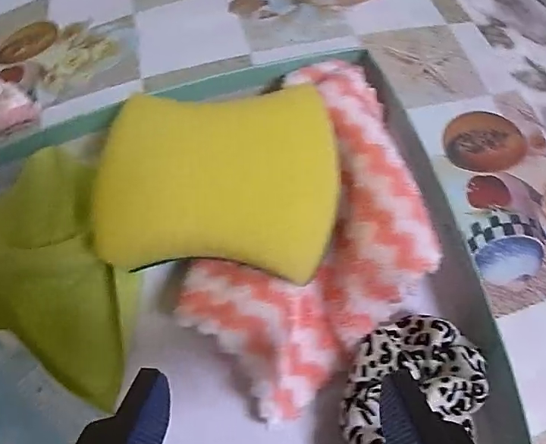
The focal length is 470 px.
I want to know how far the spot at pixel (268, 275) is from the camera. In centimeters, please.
Around 18 cm.
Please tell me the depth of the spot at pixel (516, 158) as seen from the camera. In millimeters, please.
237 mm.
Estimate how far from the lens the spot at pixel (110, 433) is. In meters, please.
It's about 0.08 m away.
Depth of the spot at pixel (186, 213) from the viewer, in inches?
7 in.
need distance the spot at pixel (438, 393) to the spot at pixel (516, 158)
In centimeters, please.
Around 15 cm.
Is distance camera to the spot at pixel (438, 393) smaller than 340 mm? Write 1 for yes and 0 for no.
1
